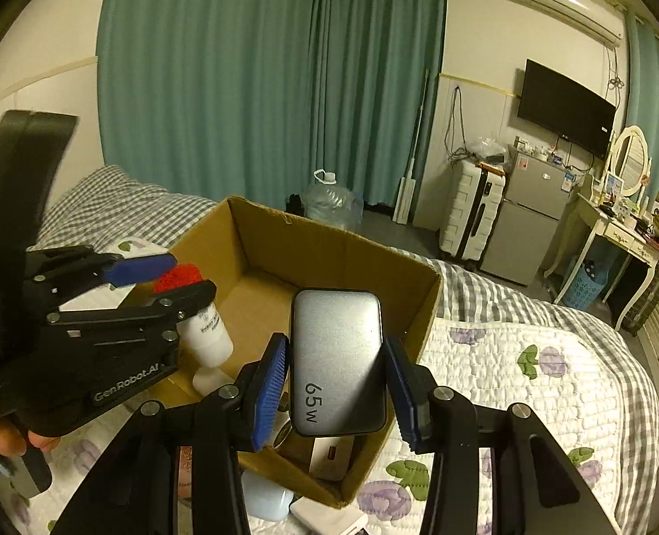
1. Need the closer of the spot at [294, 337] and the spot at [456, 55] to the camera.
the spot at [294, 337]
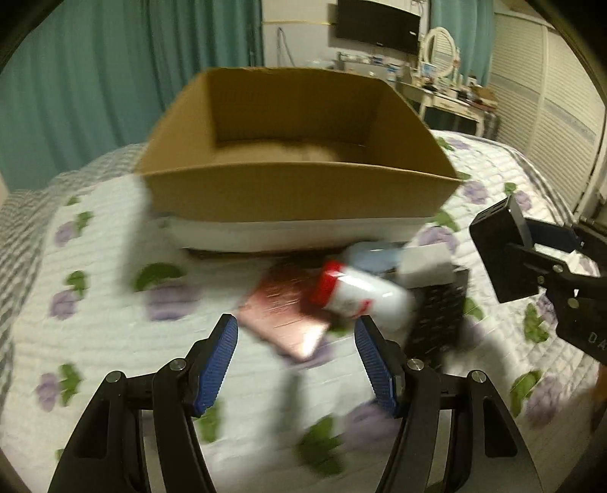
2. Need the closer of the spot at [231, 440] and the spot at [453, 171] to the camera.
the spot at [231, 440]
